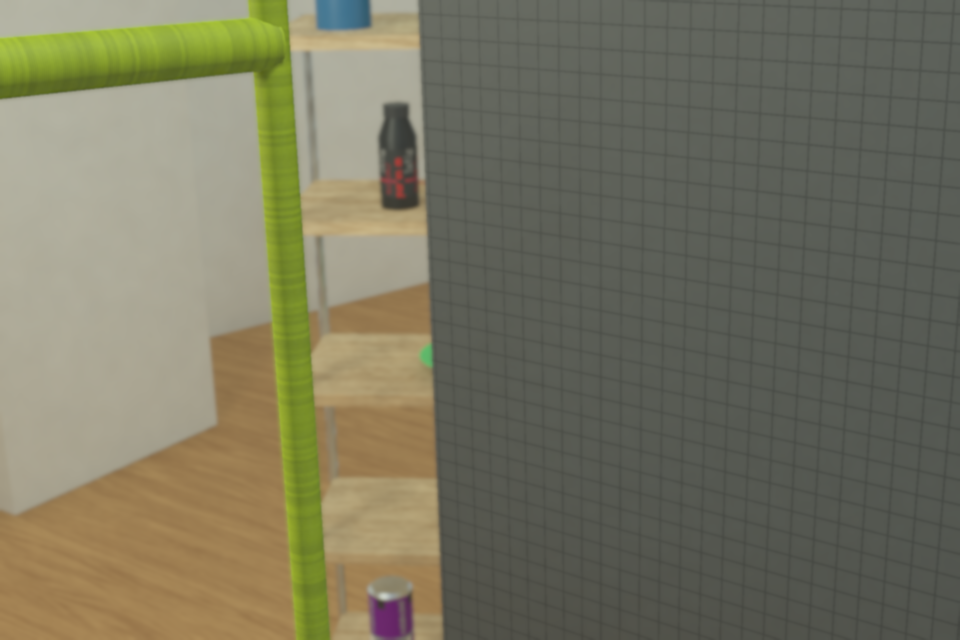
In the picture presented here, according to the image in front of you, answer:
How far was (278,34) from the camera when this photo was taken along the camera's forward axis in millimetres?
347

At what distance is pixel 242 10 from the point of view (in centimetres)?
352.3

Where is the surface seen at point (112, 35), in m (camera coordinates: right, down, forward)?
(-0.082, -0.064, 0.321)

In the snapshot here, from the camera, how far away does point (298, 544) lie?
0.39 metres

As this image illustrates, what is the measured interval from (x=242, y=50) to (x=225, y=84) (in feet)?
10.80

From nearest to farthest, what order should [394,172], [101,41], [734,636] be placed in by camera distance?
[101,41], [734,636], [394,172]

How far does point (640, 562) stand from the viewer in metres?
0.66

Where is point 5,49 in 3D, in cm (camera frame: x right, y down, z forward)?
(-10.1, -5.7, 30.4)

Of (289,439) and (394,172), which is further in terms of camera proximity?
(394,172)

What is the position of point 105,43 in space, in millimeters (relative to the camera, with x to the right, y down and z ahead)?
(-83, -61, 318)

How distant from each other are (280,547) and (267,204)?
226.0 cm

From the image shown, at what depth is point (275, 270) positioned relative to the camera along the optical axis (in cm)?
36.7

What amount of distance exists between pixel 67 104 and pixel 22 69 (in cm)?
246.0

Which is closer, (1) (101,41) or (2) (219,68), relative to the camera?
(1) (101,41)

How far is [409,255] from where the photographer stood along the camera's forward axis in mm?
4030

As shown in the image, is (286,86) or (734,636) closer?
(286,86)

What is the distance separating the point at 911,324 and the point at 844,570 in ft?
0.37

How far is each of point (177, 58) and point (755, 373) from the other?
33.6cm

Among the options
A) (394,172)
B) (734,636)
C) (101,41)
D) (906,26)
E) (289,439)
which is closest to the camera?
(101,41)

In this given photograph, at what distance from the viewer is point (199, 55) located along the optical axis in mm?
333

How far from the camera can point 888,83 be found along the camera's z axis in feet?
1.74

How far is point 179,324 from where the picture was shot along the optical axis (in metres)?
2.97

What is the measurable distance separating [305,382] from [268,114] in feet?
0.23
